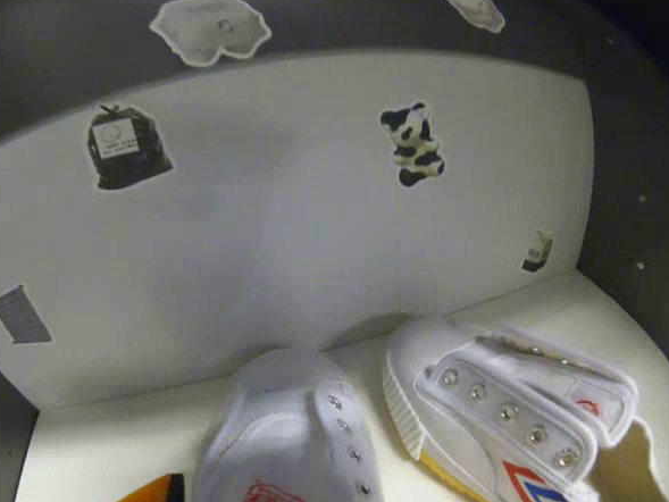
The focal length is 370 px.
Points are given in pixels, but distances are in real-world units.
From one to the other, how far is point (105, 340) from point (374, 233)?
0.560ft

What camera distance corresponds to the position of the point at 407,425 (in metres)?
0.167

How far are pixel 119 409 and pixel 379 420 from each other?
0.173m

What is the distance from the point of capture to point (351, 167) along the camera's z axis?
0.591 feet

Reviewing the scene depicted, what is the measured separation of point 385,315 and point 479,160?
0.429 ft

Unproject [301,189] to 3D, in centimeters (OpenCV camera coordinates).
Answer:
(-1.5, -3.4, 17.6)

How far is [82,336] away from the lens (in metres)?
0.165

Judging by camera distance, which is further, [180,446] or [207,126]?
[180,446]

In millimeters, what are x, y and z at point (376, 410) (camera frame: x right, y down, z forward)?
(31, 104, 199)

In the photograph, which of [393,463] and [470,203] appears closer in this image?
[393,463]

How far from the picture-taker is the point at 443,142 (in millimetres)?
193

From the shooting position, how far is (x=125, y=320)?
17.2 centimetres

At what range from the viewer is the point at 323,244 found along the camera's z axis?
19.7 centimetres

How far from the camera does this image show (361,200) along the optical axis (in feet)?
0.629

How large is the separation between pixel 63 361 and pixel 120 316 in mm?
60

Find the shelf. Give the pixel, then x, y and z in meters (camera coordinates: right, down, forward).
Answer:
(93,457), at (-0.140, 0.146, 0.153)

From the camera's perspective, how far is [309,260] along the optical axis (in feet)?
0.651

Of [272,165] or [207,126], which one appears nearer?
[207,126]
